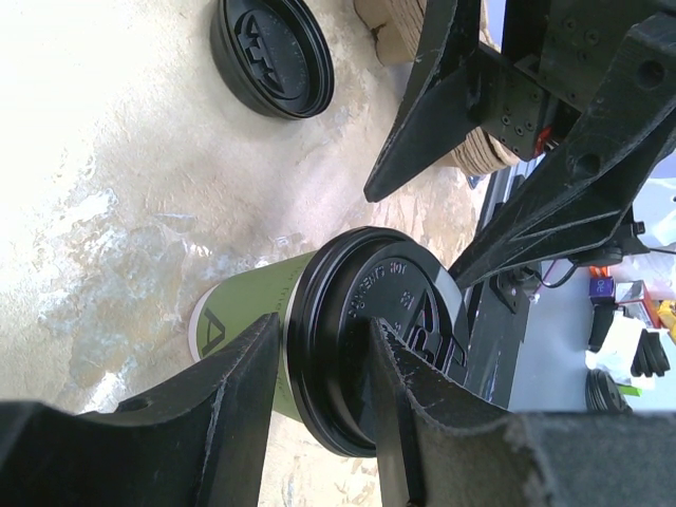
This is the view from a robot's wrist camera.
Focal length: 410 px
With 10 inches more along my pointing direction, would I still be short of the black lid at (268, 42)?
no

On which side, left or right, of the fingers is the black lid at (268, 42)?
left

